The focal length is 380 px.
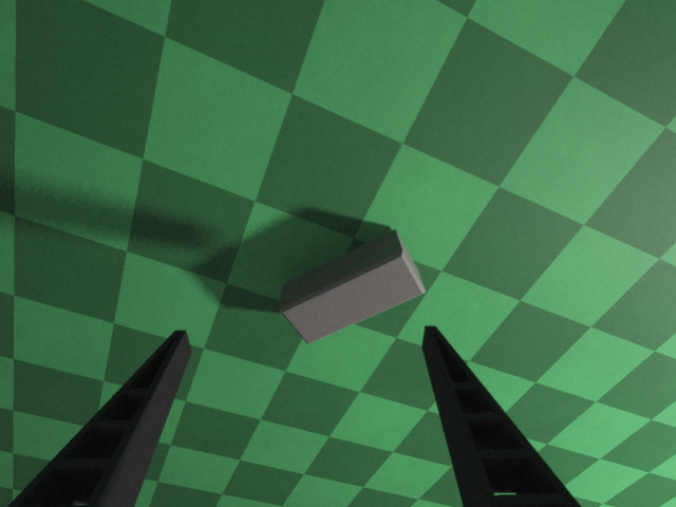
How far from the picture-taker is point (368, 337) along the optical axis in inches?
8.01

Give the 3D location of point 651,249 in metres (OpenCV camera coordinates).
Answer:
(0.147, -0.002, 0.179)

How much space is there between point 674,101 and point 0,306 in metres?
0.309

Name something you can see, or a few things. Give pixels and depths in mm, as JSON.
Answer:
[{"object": "block", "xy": [351, 288], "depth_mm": 160}]

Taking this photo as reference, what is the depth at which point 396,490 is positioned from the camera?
282mm

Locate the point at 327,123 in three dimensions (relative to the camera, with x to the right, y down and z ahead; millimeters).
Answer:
(-4, -50, 147)

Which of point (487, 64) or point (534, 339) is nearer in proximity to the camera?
point (487, 64)

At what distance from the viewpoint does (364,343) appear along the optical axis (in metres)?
0.206

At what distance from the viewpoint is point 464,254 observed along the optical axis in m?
0.178

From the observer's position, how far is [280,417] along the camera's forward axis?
23.6cm

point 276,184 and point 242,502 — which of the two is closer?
point 276,184

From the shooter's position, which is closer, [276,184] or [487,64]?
[487,64]

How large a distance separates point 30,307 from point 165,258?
0.256ft

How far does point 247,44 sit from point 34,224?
122 millimetres

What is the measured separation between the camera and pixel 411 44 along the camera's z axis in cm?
13.4

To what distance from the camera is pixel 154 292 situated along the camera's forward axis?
0.186m

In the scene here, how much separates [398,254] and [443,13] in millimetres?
86

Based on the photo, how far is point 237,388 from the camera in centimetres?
22.2
